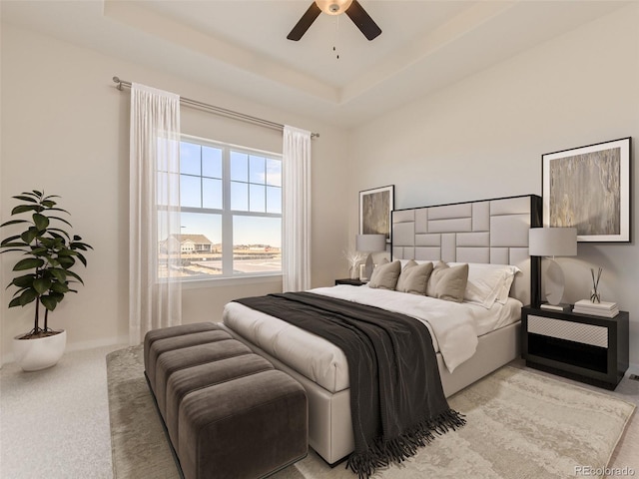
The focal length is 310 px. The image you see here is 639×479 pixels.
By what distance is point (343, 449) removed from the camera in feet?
5.31

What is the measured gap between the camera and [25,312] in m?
3.02

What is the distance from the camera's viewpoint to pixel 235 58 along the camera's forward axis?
359 centimetres

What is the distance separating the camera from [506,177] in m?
3.45

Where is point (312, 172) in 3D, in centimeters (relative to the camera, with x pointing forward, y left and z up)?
(510, 12, 111)

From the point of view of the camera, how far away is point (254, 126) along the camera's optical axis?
448cm

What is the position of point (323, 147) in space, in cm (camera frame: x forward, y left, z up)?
(526, -8, 157)

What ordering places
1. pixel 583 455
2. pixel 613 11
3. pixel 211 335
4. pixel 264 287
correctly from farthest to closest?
pixel 264 287, pixel 613 11, pixel 211 335, pixel 583 455

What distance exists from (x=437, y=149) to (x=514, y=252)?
1724 millimetres

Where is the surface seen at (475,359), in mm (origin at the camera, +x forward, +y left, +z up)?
(2424, -1223, -941)

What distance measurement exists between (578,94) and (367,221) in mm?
2921

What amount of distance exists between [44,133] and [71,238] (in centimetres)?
107

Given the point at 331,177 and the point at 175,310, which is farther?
the point at 331,177

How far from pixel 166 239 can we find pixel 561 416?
3919 millimetres

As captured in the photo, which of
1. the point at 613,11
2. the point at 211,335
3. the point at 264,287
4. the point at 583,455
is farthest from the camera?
the point at 264,287

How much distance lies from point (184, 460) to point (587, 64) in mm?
4330

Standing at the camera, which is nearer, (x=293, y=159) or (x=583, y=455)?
(x=583, y=455)

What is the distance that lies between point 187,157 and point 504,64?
3.94 metres

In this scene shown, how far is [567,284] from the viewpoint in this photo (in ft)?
9.78

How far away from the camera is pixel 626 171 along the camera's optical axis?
2.59 m

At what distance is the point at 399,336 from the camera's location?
1952 millimetres

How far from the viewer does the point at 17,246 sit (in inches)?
112

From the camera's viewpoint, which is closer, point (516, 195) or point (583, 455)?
point (583, 455)
